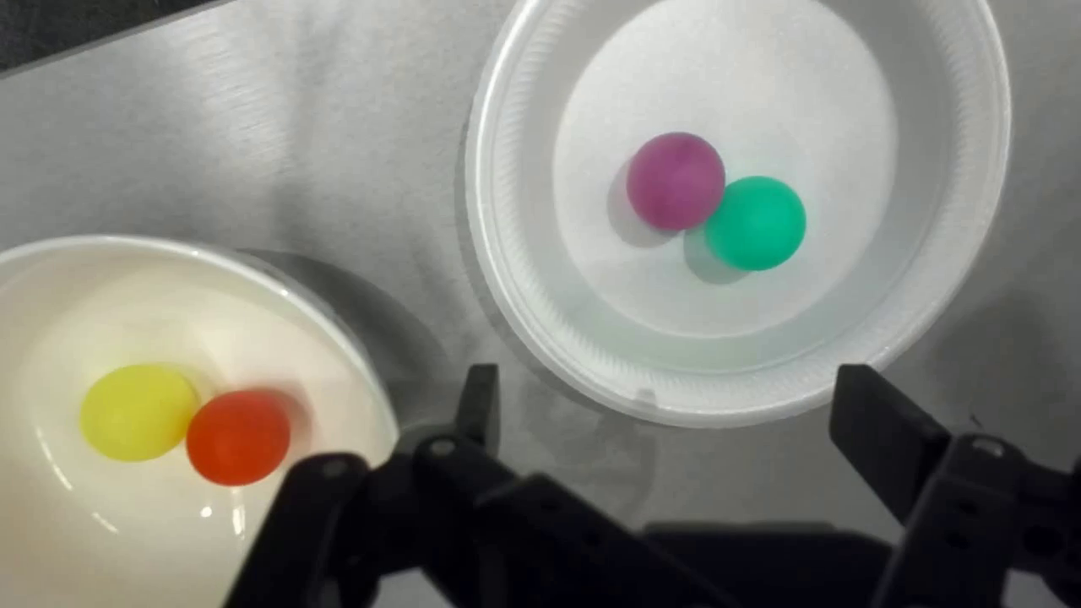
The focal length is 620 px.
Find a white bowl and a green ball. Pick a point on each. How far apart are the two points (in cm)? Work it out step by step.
White bowl: pixel (842, 94), depth ~ 27.1 cm
Green ball: pixel (756, 226), depth ~ 25.3 cm
Offset in the image plane ~ 7.4 cm
Depth offset = 27.1 - 25.3 = 1.8 cm
Distance = sqrt(offset in the image plane**2 + depth offset**2) = sqrt(7.4**2 + 1.8**2) = 7.6 cm
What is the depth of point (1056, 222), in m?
0.298
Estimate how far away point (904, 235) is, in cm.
28.6
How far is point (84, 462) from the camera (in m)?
0.265
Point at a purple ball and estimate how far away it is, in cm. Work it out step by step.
Location: (677, 167)
Edge pixels: (627, 181), (724, 181)
Apparent size = 724 - 627 = 97 px
Actual size ~ 3.7 cm
Depth = focal length * actual size / apparent size = 620 * 3.7 / 97 = 23.6 cm
